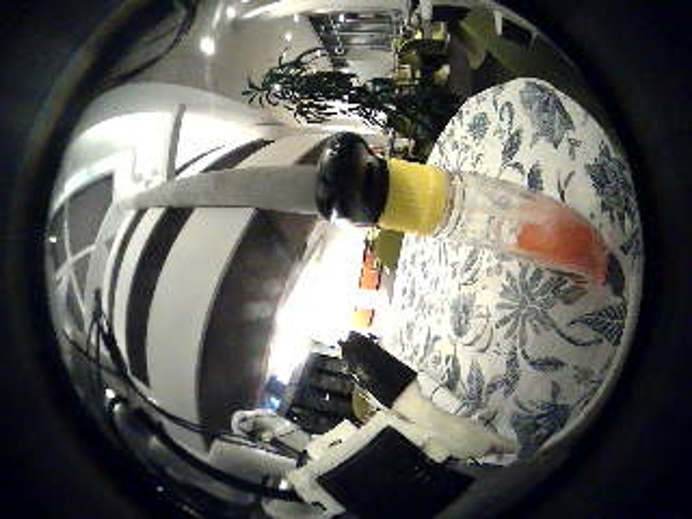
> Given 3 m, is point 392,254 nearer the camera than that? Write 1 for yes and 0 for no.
1
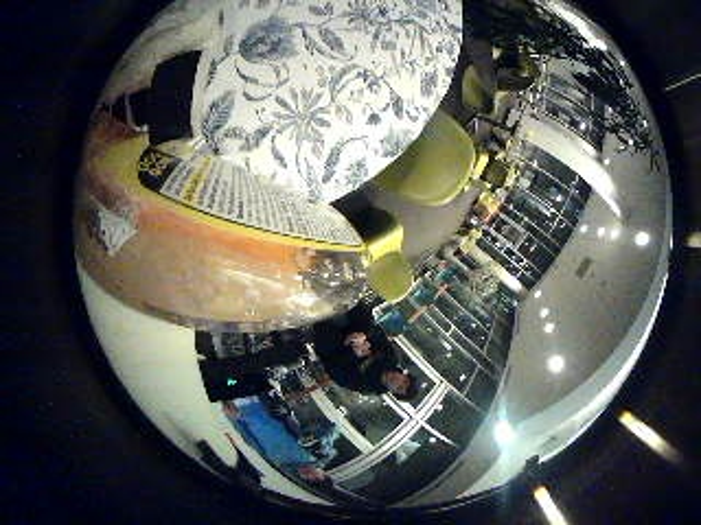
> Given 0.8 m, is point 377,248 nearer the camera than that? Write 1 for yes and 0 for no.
0
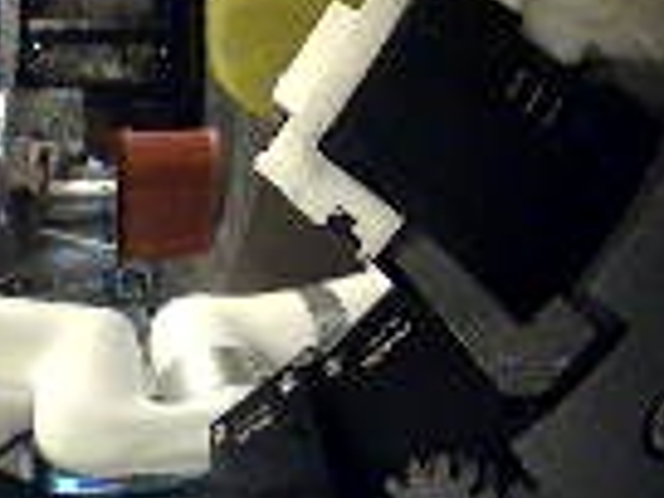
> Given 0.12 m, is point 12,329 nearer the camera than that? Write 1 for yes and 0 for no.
0
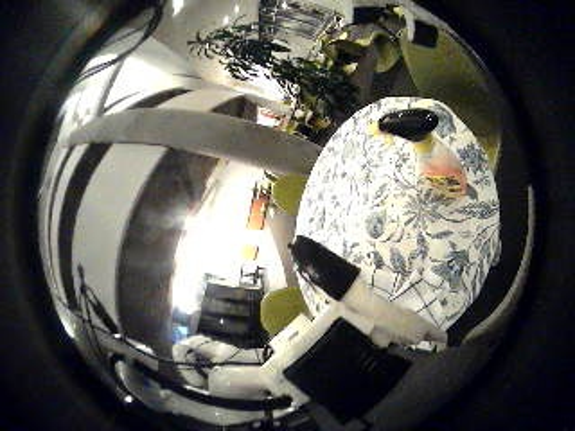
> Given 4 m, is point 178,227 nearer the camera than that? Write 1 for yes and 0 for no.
1
